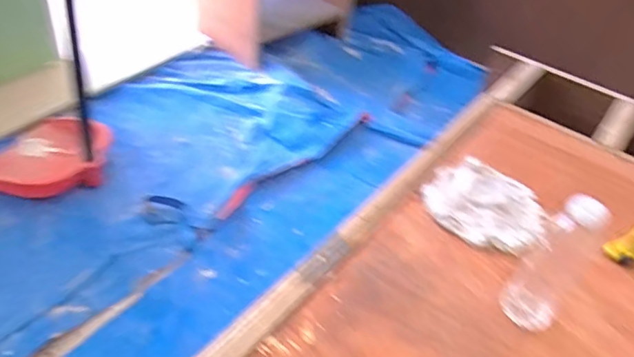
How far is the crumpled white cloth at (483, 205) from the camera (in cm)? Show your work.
Endpoints: (434, 176), (542, 236)
Physical size ~ 18.6 cm
Size in the image = sqrt((542 - 434)**2 + (236 - 176)**2) = 124 px
Focal length ~ 520 px
Depth = focal length * physical size / size in the image = 520 * 18.6 / 124 = 78.0 cm
